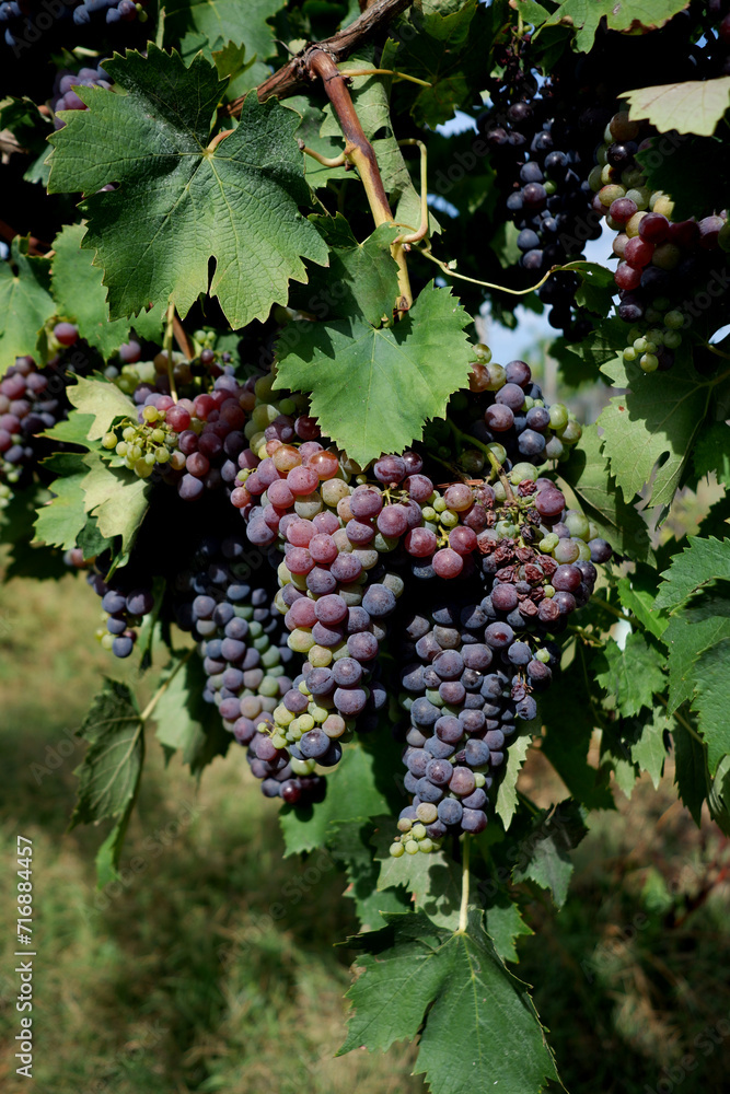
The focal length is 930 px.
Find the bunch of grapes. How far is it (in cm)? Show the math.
Location: (542, 175)
Edges: (518, 39), (572, 337)
Size in pixels = √((572 − 518)² + (337 − 39)²) = 303 px
Actual size ≈ 16.2 cm
Distance from the camera = focal length × actual size / size in pixels = 930 × 16.2 / 303 = 49.7 cm
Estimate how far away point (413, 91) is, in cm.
51.4
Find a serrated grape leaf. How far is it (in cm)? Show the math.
Location: (185, 189)
Edges: (91, 89), (284, 299)
Size in pixels = √((284 − 91)² + (299 − 89)²) = 285 px
Actual size ≈ 13.2 cm
Distance from the camera = focal length × actual size / size in pixels = 930 × 13.2 / 285 = 43.1 cm
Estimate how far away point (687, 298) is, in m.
0.434
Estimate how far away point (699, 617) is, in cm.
42.8
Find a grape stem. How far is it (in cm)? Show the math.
Location: (169, 350)
Edges: (169, 304), (174, 402)
Size in pixels = √((174 − 169)² + (402 − 304)²) = 98 px
Actual size ≈ 5.5 cm
Distance from the camera = focal length × actual size / size in pixels = 930 × 5.5 / 98 = 52.2 cm
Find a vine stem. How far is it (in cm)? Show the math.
Location: (361, 161)
Edges: (322, 49), (412, 301)
Size in pixels = √((412 − 322)² + (301 − 49)²) = 268 px
Actual size ≈ 13.0 cm
Distance from the camera = focal length × actual size / size in pixels = 930 × 13.0 / 268 = 45.1 cm
